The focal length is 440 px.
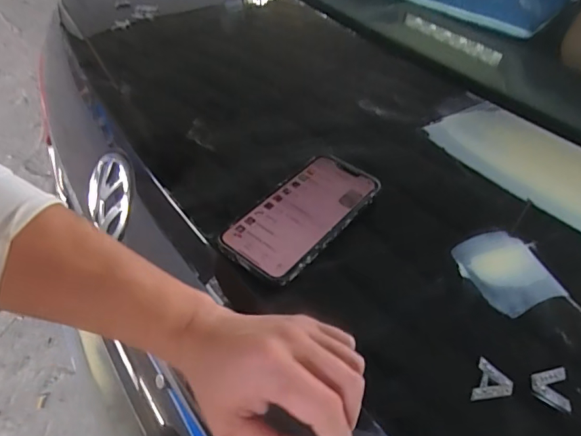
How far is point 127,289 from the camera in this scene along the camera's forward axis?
28.9 centimetres

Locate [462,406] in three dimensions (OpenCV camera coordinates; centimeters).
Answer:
(11.1, 12.2, 28.2)

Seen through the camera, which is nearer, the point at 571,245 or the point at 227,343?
the point at 227,343

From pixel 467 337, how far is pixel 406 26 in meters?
0.552

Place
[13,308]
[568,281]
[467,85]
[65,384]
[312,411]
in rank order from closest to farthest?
[312,411] → [13,308] → [568,281] → [467,85] → [65,384]

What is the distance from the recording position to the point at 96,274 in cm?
28.8

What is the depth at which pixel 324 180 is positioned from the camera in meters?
0.412

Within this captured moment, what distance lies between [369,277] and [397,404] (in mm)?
96

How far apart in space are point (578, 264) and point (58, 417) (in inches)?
52.33

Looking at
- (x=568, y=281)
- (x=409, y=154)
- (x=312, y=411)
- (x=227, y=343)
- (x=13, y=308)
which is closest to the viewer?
(x=312, y=411)

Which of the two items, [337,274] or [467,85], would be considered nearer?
[337,274]

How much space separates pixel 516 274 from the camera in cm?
35.1

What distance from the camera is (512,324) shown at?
322mm

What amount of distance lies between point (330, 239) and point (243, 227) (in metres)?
0.073

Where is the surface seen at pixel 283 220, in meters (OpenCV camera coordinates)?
(-0.006, 0.003, 0.376)

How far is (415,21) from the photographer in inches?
26.87

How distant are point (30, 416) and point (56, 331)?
0.248 metres

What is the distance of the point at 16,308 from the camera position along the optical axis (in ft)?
0.987

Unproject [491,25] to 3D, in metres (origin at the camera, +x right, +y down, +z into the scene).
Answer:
(0.374, -0.358, 0.814)

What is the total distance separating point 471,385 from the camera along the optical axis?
0.952 ft

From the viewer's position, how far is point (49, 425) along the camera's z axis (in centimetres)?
120.7

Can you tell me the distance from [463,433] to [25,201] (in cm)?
31.1

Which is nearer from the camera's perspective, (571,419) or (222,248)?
(571,419)
